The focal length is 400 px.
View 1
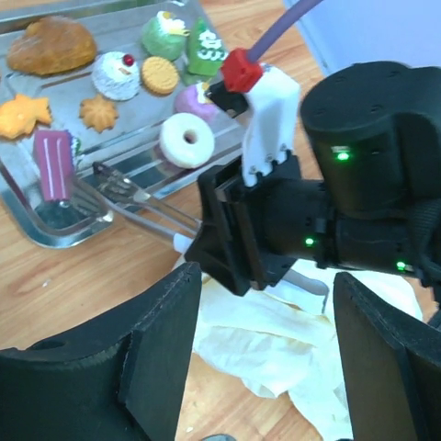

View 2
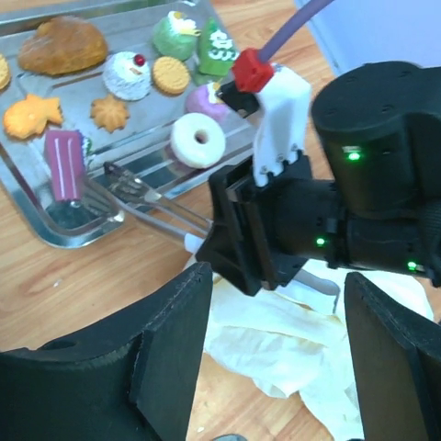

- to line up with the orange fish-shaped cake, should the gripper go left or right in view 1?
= left
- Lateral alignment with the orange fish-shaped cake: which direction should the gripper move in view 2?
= left
